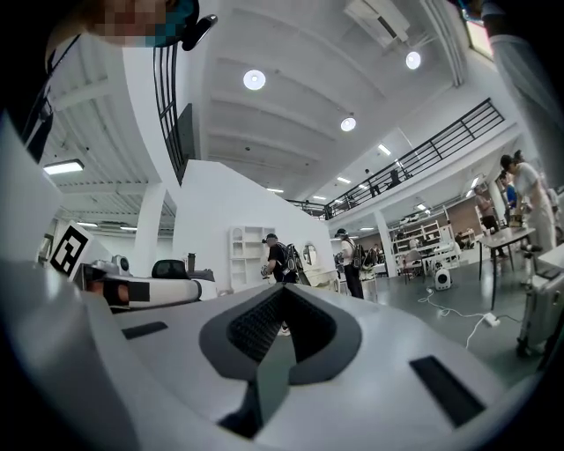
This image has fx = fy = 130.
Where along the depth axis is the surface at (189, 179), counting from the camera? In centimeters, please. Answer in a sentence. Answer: The distance from the camera to the surface at (189, 179) is 276.2 centimeters.
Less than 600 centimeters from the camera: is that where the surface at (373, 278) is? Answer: Yes.
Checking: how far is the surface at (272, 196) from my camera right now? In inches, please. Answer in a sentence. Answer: The estimated depth of the surface at (272, 196) from the camera is 142.7 inches.
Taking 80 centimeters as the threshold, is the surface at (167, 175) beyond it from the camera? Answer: Yes.
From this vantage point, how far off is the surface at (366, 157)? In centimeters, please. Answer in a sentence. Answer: From the viewpoint of this photo, the surface at (366, 157) is 610.6 centimeters away.
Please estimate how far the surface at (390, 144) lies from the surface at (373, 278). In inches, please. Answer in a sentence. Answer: The distance separating the surface at (390, 144) and the surface at (373, 278) is roughly 258.0 inches.
